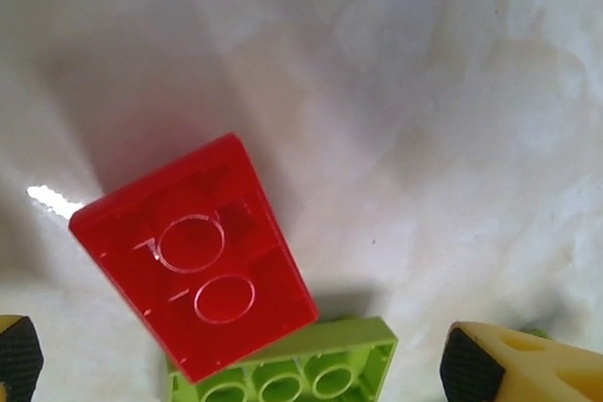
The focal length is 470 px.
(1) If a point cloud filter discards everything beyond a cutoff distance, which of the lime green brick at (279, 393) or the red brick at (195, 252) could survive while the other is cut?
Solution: the red brick
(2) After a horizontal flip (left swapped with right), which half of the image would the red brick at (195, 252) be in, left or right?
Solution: right
